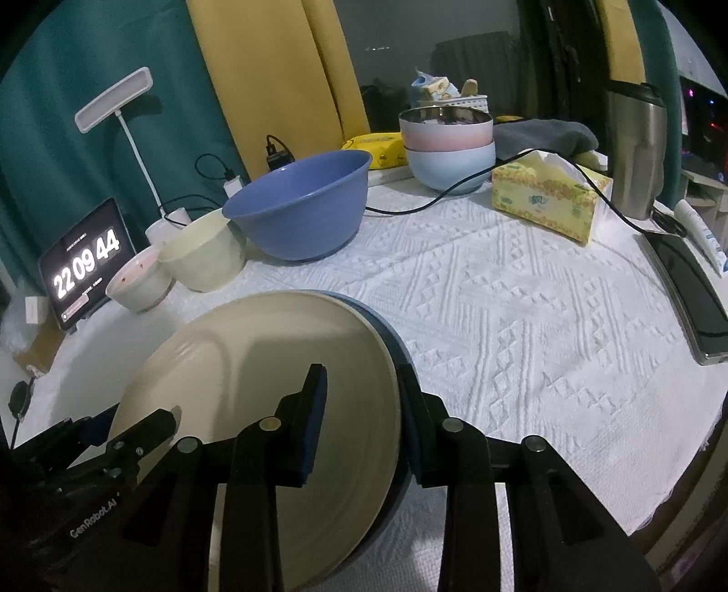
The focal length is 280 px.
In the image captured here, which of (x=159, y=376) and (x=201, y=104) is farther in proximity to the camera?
(x=201, y=104)

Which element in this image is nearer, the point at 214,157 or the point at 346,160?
the point at 346,160

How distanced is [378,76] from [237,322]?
73.5cm

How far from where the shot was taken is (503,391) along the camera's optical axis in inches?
5.39

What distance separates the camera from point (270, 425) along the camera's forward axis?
0.075m

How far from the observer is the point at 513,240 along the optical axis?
0.230 metres

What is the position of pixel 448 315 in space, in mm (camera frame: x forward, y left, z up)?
(190, -62, -13)

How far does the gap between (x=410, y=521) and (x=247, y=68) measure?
0.549 metres

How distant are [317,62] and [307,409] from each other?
1.573ft

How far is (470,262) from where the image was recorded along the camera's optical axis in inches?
8.84

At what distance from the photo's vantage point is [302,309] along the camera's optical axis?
0.559 feet

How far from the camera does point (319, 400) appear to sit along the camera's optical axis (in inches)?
3.85

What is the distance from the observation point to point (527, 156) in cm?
22.2

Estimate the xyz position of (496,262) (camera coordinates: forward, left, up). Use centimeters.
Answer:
(21.6, -11.5, 2.9)

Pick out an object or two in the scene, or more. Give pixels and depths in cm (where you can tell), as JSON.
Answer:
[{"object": "blue plate", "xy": [395, 346]}, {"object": "worktop", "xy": [523, 319], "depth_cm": 16.8}]

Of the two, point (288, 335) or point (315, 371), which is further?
point (288, 335)

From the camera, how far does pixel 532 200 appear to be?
224 millimetres

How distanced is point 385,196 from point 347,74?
0.236 meters
